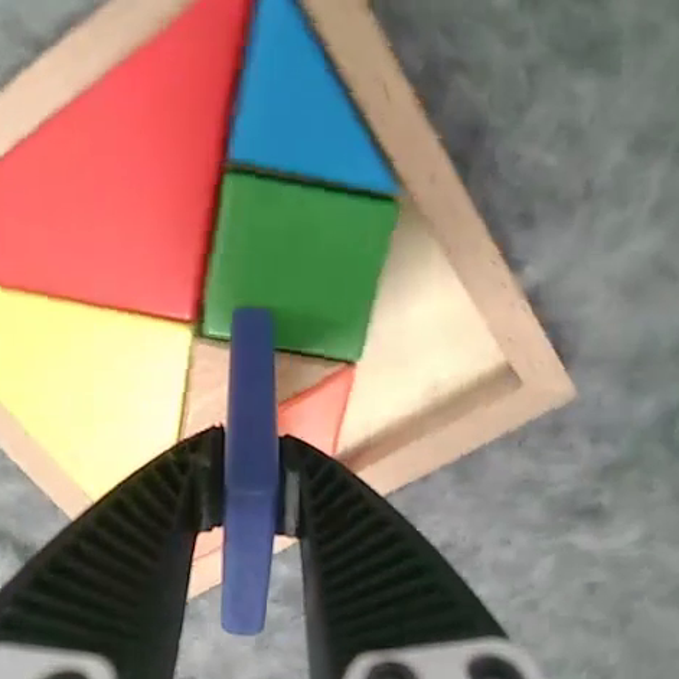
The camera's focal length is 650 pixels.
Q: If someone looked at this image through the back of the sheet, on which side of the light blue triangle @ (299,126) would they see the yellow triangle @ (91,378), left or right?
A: Right
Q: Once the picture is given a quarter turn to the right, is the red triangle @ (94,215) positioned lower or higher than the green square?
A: Higher
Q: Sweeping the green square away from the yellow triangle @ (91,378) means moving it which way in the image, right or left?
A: Right
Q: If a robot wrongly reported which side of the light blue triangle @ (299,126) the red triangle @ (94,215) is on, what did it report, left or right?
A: Right
